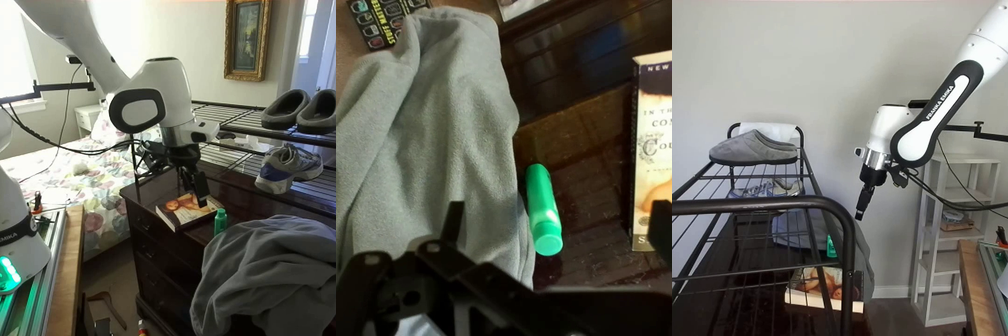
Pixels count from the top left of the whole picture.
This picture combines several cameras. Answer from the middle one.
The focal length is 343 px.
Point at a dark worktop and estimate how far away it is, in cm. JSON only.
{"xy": [593, 191], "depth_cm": 35.5}
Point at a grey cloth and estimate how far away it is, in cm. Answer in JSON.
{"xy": [418, 149], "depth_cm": 31.9}
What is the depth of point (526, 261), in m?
0.374
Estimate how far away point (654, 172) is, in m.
0.314
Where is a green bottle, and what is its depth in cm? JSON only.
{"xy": [541, 201], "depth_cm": 28.6}
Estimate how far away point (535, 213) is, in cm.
27.9
